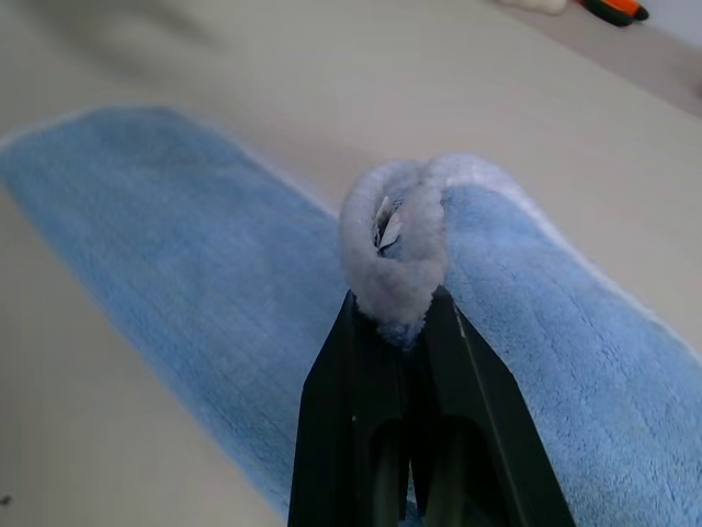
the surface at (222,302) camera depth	16.6 centimeters
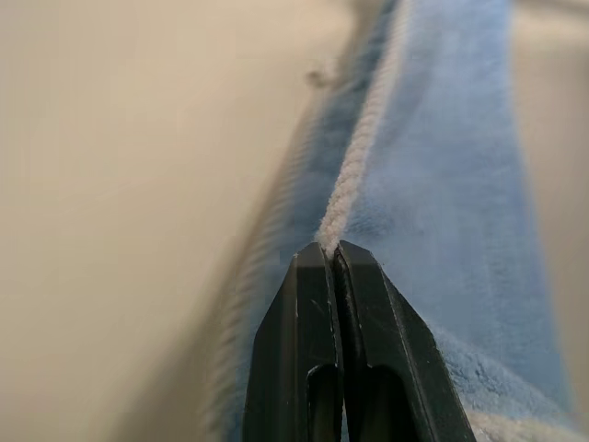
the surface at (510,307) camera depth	14.4 centimeters
